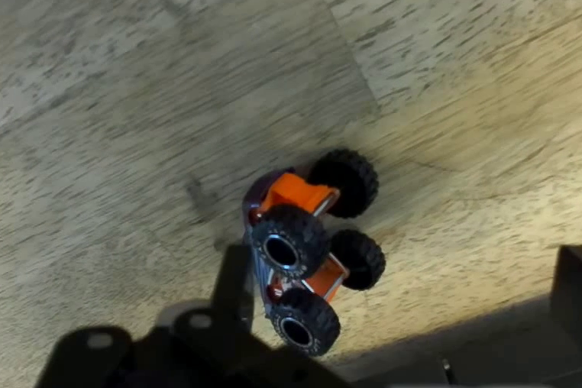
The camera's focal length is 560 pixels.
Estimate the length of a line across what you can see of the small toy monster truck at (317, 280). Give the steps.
Physical size ≈ 7.1 cm
Edge pixels: (307, 173), (325, 352)
Size in pixels = √((325 − 307)² + (352 − 173)²) = 180 px
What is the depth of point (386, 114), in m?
0.218
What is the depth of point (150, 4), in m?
0.192
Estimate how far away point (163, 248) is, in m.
0.251
